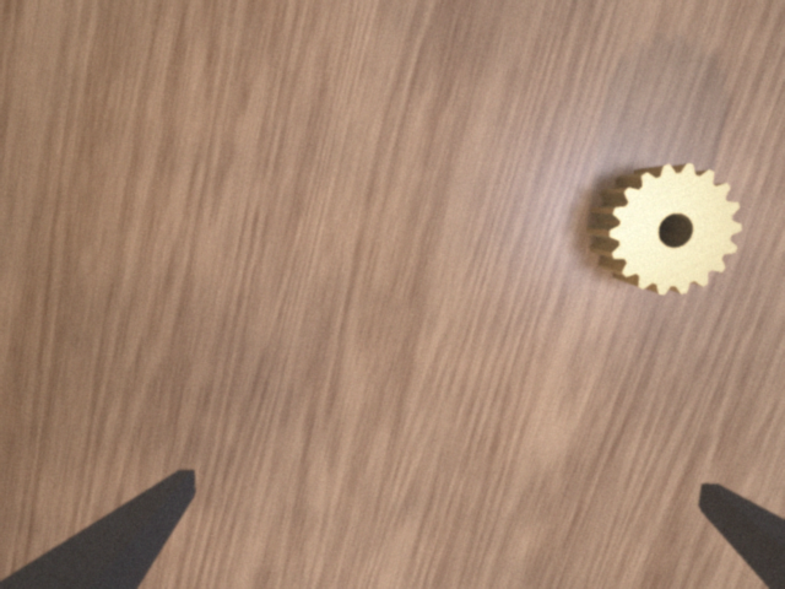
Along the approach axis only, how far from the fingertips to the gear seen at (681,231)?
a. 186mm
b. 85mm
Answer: b. 85mm
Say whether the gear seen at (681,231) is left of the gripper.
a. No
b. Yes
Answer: a. No
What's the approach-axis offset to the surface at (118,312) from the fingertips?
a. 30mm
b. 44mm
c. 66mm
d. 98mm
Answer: d. 98mm
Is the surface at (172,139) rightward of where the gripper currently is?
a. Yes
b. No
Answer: b. No
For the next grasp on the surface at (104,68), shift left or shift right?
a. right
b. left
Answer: b. left
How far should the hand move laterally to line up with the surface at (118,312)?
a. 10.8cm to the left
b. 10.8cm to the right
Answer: a. 10.8cm to the left
